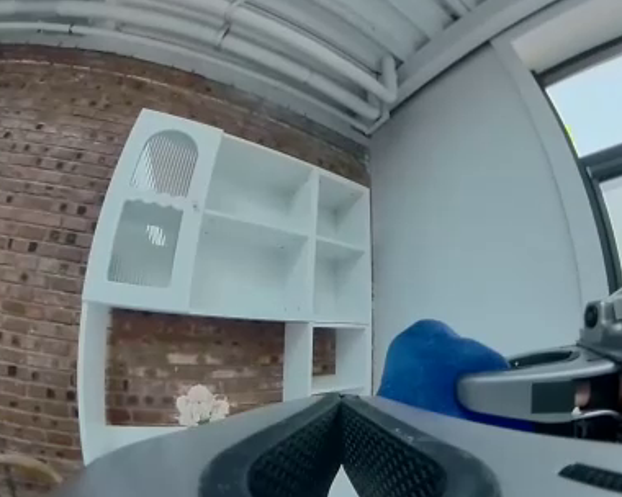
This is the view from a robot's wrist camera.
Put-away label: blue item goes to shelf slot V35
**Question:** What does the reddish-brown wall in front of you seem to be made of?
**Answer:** Brick

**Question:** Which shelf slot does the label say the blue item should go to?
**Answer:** Slot V35

**Question:** depth from camera for the spot at pixel (385, 260)
Roughly is fine. Don't use digits.
**Answer:** One hundred forty-one centimetres.

**Question:** Which lies at the greater depth: the spot at pixel (410, 67) or the spot at pixel (320, 442)?
**Answer:** The spot at pixel (410, 67).

**Question:** The cloth @ (436, 363) — depth? Roughly is fine. Don't use digits.
**Answer:** Fifteen centimetres.

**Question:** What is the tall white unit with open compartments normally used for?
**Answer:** Storing and displaying things

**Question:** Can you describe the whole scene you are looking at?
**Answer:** I see a room with a brick wall and a white shelving unit standing against it, with a cluster of pale flowers low down near the unit. To the right there is a plain pale wall, a window, a bright blue object and part of a grey mechanical device. My dark gripper fingers are at the bottom, and white pipes run along the ceiling.

